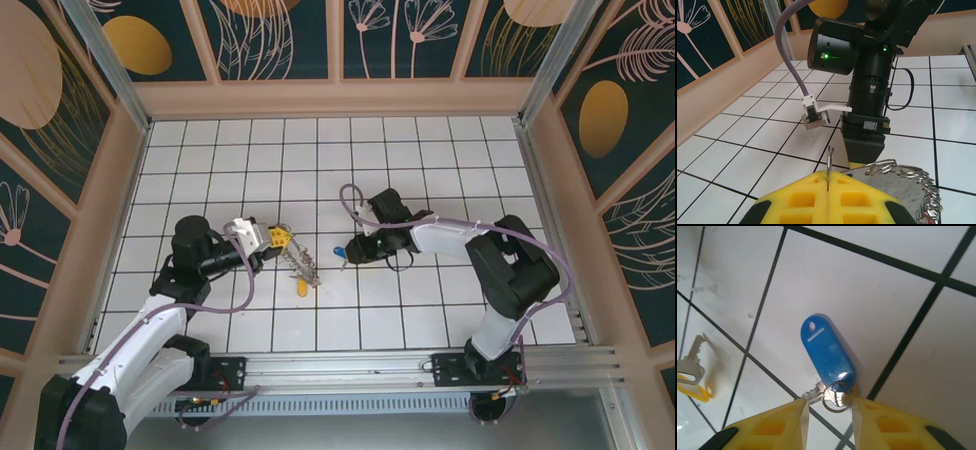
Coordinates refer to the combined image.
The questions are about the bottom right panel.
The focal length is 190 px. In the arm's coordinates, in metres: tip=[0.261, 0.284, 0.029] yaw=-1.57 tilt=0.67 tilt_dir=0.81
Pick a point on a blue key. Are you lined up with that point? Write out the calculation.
Blue key: at (827, 352)
Where the gripper would land if it went straight down: (844, 398)
Offset right in the image ≈ -0.009 m
Offset up in the image ≈ 0.027 m
Image right, in the arm's axes = (cos(yaw), sin(yaw)) = (cos(-1.57), sin(-1.57)) = (0.001, -1.000)
Image up, in the arm's axes = (-sin(yaw), cos(yaw)) = (1.000, 0.001)
Move = offset right * image right + offset up * image up = -0.009 * (0.001, -1.000) + 0.027 * (1.000, 0.001) = (0.027, 0.009) m
Target = tip + move = (0.261, 0.284) + (0.027, 0.009) = (0.288, 0.293) m
Distance to move = sqrt(0.027^2 + 0.009^2) = 0.028 m
Lined up (within 0.02 m)? 0.028 >= 0.02, so no
